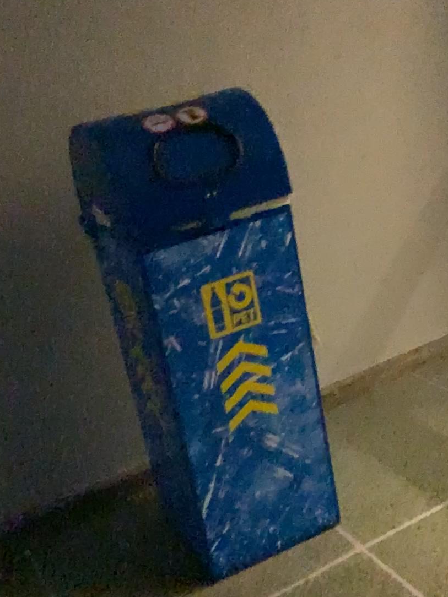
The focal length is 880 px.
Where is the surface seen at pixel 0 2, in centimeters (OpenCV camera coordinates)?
(-51, -68, 209)

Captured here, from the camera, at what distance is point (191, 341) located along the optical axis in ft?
6.27

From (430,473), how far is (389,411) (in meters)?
0.37

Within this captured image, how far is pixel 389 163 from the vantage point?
2705 mm

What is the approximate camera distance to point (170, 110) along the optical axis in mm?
1862

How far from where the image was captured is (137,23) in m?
2.25

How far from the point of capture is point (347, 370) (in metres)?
2.83

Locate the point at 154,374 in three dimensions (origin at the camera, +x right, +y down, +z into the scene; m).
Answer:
(-0.15, 0.17, 1.93)

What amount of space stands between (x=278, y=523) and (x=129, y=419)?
0.61 m

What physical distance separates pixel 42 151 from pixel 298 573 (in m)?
1.21

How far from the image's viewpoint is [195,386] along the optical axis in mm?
1947

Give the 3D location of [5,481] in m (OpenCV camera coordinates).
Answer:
(-0.59, 0.49, 2.39)

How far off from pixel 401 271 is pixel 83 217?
4.13 ft

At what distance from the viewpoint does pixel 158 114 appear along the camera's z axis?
72.2 inches

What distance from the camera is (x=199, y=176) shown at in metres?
1.84

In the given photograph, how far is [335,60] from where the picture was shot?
8.30ft
